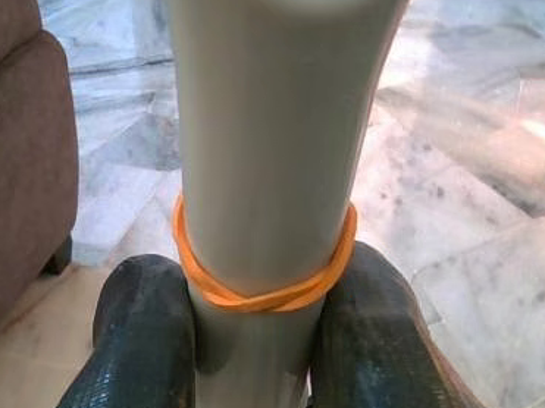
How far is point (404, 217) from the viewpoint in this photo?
126.6cm

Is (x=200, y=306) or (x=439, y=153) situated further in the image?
(x=439, y=153)

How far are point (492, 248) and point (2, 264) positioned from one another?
89.1 cm

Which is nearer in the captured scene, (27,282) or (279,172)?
(279,172)

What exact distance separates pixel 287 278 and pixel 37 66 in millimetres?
879

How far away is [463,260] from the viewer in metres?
1.17

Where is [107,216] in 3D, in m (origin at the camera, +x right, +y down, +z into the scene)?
(-0.352, 0.026, 1.257)

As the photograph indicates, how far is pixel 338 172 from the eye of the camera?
6.9 cm

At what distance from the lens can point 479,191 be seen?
1.34 metres

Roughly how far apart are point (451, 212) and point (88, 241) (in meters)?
0.75

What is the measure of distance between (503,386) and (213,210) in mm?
989

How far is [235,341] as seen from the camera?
8.3cm

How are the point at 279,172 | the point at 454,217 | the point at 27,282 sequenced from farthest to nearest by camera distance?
the point at 454,217
the point at 27,282
the point at 279,172

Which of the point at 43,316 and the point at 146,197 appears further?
the point at 146,197

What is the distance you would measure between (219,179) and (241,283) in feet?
0.05

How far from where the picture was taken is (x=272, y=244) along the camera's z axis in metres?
0.07

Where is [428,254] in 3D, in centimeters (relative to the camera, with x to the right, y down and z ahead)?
(29.6, 9.9, 118.1)

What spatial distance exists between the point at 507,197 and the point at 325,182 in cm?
134.7

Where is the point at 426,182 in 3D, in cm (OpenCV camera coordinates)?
(33.5, -4.4, 136.4)

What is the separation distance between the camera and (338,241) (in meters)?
0.08

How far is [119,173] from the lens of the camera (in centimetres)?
138.0

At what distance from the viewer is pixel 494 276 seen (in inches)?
44.78

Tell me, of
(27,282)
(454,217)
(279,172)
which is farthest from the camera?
(454,217)
